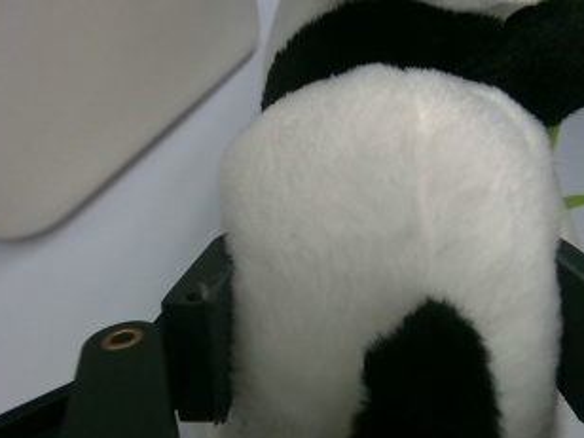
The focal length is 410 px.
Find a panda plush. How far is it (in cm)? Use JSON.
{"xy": [393, 236], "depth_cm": 7.6}
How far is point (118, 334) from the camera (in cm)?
6.6
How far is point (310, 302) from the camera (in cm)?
7.7
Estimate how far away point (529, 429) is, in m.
0.076
